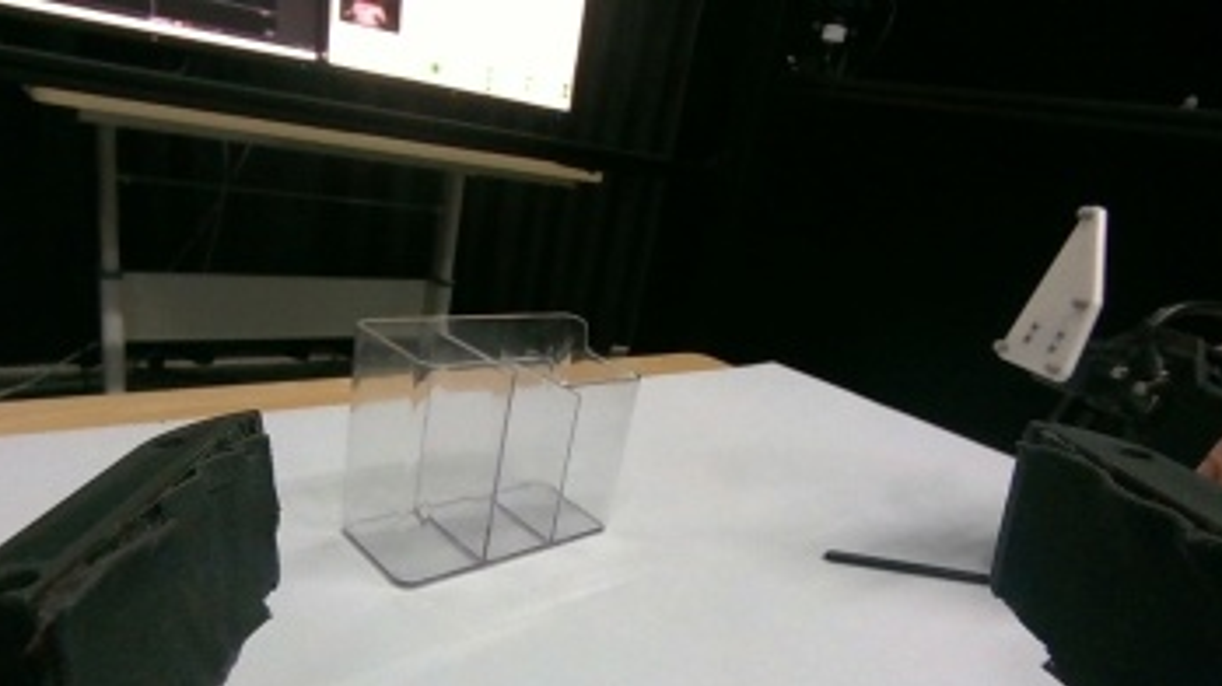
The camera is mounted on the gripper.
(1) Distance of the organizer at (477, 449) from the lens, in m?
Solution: 0.320
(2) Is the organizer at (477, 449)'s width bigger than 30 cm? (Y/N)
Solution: N.
